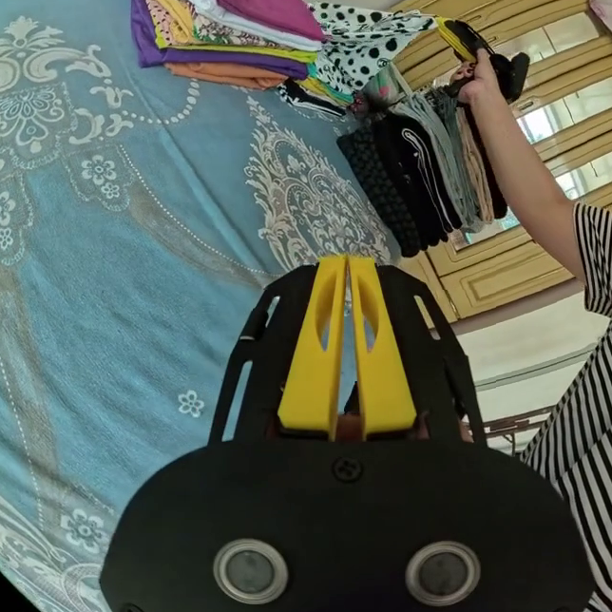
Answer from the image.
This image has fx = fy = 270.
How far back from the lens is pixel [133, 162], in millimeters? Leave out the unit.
243

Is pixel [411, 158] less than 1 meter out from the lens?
Yes

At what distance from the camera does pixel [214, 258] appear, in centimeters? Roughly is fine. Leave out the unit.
30

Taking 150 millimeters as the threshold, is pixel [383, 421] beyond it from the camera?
No

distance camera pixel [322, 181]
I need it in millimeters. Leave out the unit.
487

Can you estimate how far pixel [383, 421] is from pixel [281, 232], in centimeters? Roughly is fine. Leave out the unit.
34

